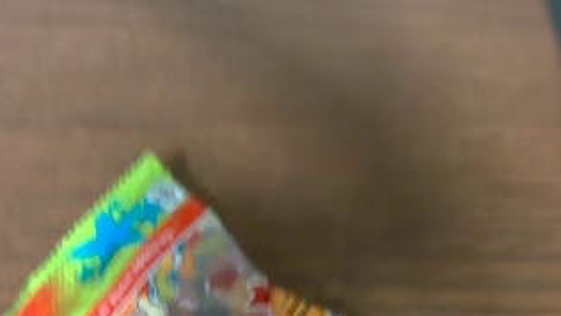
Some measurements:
lens-to-spot at <71, 96> distance ... 10.3 inches.
the spot at <444, 270> observed depth ... 9.0 inches.
the spot at <25, 82> z distance from camera ... 10.4 inches.
camera depth of the spot at <455, 247> ... 9.2 inches.
sensor-to-spot at <327, 268> distance ... 9.0 inches.
